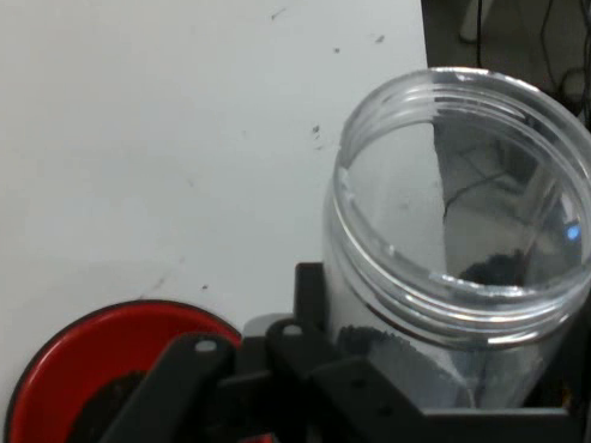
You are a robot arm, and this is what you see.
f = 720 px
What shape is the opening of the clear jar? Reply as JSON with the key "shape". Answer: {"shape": "round"}
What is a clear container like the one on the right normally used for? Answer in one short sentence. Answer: It is normally used for storing food or other small items.
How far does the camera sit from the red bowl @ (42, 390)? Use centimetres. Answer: 44.6 cm
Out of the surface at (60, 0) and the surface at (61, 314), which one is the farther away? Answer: The surface at (60, 0)
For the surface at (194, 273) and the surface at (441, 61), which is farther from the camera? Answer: The surface at (441, 61)
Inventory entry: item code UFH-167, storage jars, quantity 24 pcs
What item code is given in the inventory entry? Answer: UFH-167
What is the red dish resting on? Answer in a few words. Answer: On the white tabletop.
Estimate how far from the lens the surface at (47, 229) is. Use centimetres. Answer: 55.6 cm
